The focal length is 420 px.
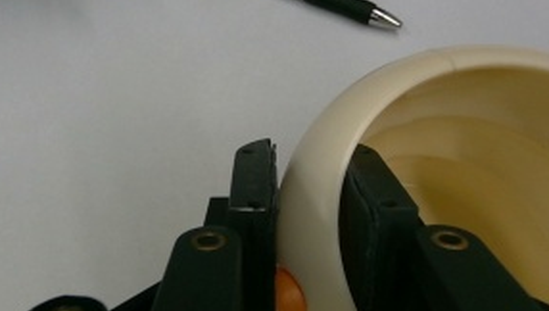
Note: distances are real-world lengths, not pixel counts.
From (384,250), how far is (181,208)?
0.130 m

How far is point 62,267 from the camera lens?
0.179 metres

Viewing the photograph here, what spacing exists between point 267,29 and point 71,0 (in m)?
0.116

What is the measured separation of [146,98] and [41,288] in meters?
0.098

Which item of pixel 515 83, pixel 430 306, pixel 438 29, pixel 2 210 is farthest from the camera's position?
pixel 438 29

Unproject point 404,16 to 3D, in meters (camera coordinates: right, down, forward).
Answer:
(0.069, -0.074, 0.222)

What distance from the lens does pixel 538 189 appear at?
5.30 inches

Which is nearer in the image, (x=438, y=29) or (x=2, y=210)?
(x=2, y=210)

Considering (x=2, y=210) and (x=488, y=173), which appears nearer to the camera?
(x=488, y=173)

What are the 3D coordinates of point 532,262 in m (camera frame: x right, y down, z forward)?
(0.088, 0.036, 0.144)

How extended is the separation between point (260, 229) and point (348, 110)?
0.031 m

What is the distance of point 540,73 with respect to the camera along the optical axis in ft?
0.303

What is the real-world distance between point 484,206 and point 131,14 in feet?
0.657

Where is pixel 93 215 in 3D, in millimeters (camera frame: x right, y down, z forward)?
(-82, 27, 187)

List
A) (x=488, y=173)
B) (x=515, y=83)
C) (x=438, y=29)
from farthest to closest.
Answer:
(x=438, y=29) > (x=488, y=173) > (x=515, y=83)

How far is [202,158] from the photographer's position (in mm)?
196

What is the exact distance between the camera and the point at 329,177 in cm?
7.9

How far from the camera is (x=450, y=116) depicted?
0.422 ft

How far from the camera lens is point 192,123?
0.203m

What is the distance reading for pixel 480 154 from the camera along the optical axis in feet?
0.468

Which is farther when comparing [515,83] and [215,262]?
[515,83]

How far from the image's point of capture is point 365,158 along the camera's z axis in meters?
0.090

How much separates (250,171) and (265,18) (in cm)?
15.8
